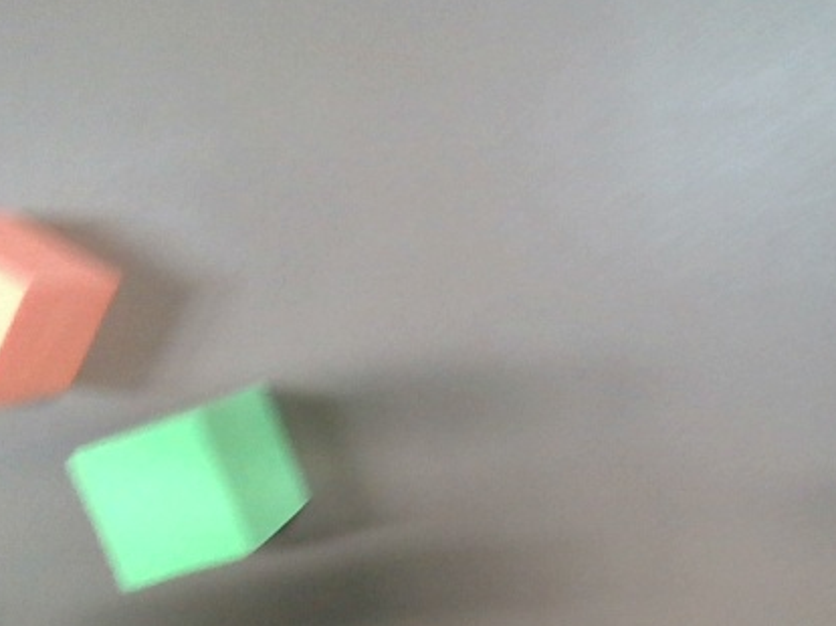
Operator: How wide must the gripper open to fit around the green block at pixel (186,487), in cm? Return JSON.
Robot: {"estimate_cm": 6.1}
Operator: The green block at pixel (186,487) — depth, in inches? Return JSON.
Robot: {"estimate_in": 11.9}
